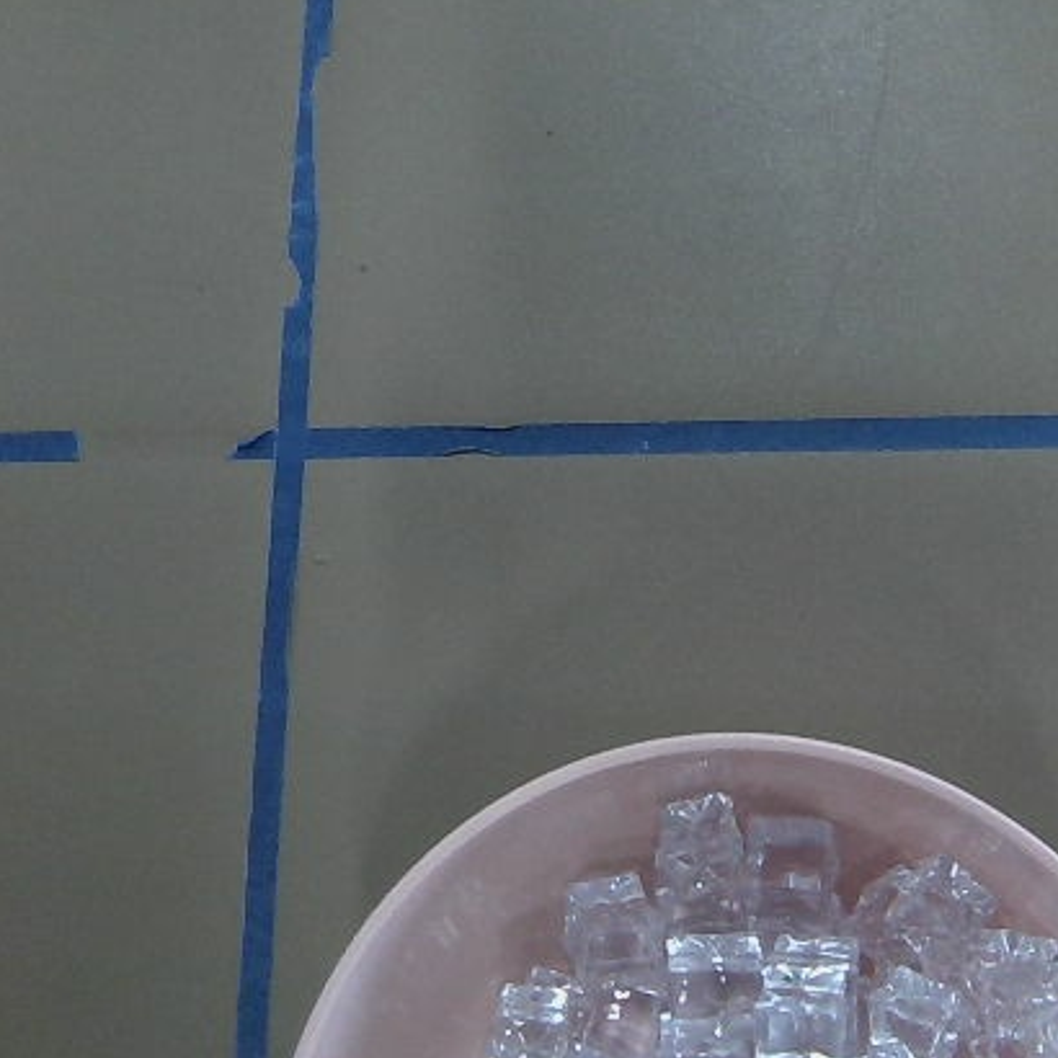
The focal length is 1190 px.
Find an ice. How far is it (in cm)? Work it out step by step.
Location: (612, 925)
Edges: (614, 876), (614, 979)
Span in the image = 979 - 876 = 103 px
Actual span: about 2.6 cm
Depth = focal length * actual span / span in the image = 1190 * 2.6 / 103 = 30.0 cm
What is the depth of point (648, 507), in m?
0.368
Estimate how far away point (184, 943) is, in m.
0.363
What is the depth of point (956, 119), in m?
0.377
